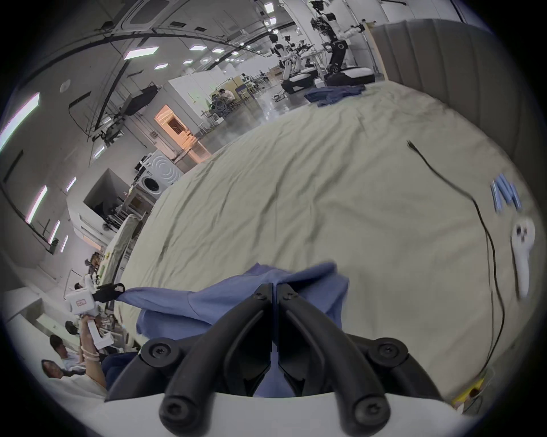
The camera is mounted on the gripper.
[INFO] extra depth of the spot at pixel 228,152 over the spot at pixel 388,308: 643 millimetres
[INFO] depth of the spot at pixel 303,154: 427 millimetres
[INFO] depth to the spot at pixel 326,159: 364 millimetres
